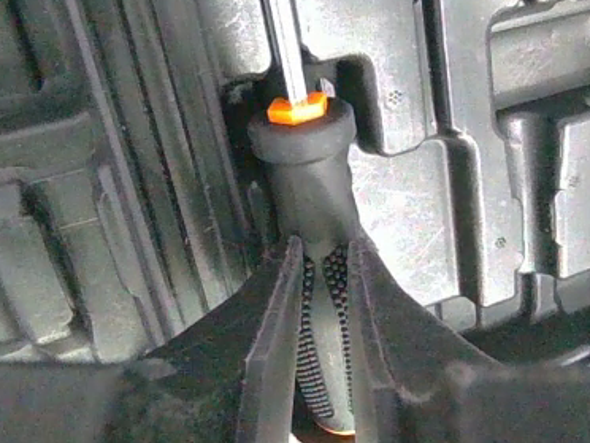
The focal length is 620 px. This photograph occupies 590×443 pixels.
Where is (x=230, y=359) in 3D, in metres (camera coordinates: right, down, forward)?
(-0.008, 0.017, 0.081)

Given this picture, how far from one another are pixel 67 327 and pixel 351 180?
0.074 m

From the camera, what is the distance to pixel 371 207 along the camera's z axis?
0.160 metres

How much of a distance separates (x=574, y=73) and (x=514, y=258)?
0.059 m

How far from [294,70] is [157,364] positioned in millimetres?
75

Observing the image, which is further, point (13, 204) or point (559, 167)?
point (559, 167)

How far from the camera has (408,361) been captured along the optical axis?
0.257 feet

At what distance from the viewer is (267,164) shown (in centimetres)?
14.0

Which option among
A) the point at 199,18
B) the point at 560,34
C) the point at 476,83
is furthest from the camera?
the point at 560,34

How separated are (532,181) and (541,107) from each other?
2.2 centimetres

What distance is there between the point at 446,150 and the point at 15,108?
104 mm

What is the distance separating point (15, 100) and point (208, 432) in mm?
107

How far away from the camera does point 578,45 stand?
0.575 ft

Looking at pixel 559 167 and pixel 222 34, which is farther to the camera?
pixel 559 167

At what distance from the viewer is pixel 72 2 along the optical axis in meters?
0.117

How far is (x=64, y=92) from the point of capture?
0.134 metres

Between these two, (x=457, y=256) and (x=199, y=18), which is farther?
(x=457, y=256)

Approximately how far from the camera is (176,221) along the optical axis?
0.472 ft

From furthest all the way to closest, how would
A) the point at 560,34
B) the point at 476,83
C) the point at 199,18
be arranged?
1. the point at 560,34
2. the point at 476,83
3. the point at 199,18

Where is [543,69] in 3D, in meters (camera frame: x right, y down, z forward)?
(0.073, -0.045, 0.175)

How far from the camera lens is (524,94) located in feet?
0.577

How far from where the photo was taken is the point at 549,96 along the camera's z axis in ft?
0.588

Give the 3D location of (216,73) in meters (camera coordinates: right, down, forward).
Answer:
(-0.017, -0.032, 0.131)
